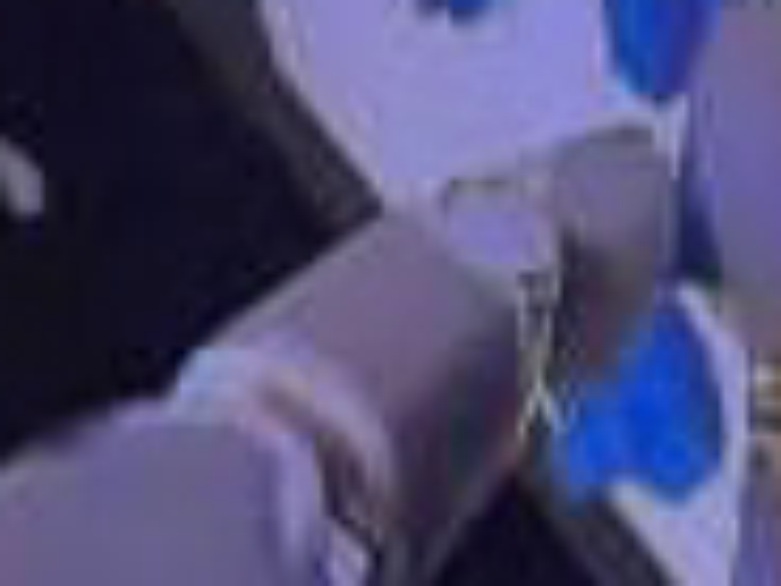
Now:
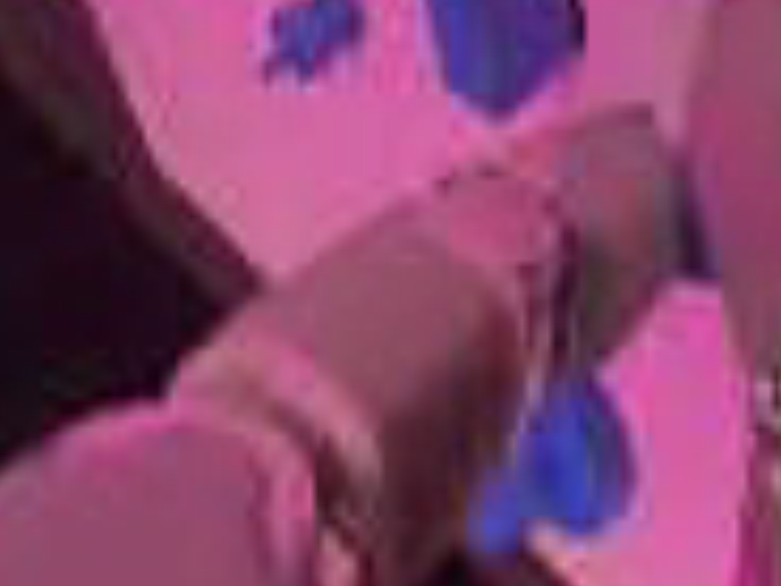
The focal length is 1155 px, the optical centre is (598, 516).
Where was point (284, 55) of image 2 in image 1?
out of view
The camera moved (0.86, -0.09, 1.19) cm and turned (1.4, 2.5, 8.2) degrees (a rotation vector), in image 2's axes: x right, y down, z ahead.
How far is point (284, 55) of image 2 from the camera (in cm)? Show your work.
In image 1: out of view, so can't triangulate
Depth ≈ 20.5 cm
